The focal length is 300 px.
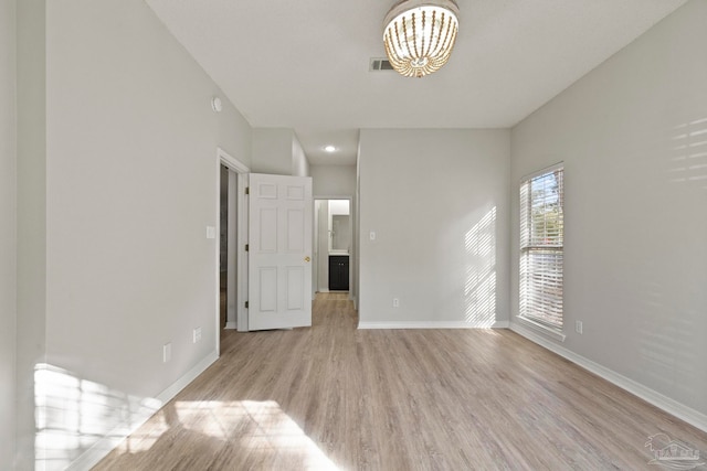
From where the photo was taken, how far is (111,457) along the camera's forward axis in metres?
1.59

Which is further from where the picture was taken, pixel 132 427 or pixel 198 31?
pixel 198 31

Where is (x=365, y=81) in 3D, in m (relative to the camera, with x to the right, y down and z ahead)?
(0.11, -1.51, 2.93)

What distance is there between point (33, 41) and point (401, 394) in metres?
2.87

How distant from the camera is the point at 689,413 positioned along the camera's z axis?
6.33 ft

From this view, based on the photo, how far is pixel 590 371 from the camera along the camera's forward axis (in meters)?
2.71

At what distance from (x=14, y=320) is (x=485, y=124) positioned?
182 inches

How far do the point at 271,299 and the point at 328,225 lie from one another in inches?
130

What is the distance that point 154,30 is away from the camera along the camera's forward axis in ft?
6.69

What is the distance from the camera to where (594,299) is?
273cm

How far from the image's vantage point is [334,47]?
244 centimetres

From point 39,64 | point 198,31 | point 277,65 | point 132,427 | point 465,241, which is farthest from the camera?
point 465,241

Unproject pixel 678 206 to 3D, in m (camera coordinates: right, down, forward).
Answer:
(2.21, -0.19, 2.04)

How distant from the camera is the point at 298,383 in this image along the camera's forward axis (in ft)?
8.14

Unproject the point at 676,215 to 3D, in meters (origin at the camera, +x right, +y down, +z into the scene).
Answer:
(2.20, -0.14, 2.05)

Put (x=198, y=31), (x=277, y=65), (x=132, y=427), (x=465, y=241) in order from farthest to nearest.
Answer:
1. (x=465, y=241)
2. (x=277, y=65)
3. (x=198, y=31)
4. (x=132, y=427)

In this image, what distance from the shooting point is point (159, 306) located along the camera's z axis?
2.09 meters

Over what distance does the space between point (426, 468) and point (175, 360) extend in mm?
1902

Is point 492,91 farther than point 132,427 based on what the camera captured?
Yes

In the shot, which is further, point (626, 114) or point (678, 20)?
point (626, 114)

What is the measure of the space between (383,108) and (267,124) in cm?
161

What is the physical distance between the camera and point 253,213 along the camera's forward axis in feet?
12.7

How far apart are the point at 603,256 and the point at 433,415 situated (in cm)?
205
